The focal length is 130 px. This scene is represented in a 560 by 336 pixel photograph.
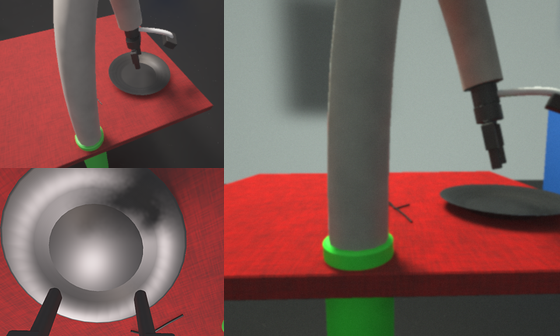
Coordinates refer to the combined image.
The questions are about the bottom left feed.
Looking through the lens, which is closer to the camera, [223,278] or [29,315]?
[223,278]

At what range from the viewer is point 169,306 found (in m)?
0.25

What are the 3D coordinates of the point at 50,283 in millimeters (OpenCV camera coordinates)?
(-102, 52, 213)

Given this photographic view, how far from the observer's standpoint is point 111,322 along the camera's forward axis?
0.26 meters

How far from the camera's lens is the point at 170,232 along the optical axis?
17.1cm

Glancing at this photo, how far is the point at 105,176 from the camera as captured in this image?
14.9 cm

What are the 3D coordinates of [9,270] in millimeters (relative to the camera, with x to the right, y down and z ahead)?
(-173, 32, 217)

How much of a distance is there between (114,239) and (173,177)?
110 mm

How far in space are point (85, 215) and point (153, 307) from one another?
0.21 m

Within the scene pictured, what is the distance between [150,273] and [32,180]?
0.20m

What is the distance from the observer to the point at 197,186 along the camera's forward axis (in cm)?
16.6

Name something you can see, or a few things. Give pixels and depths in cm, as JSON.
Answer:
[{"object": "plate", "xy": [93, 239], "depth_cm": 19.0}]

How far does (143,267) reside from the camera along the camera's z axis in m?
0.21

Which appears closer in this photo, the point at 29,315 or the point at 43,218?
the point at 43,218

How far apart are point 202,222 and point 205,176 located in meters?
0.06

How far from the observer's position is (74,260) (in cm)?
20.4

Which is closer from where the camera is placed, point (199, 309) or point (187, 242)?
point (187, 242)

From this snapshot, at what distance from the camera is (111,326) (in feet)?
0.88
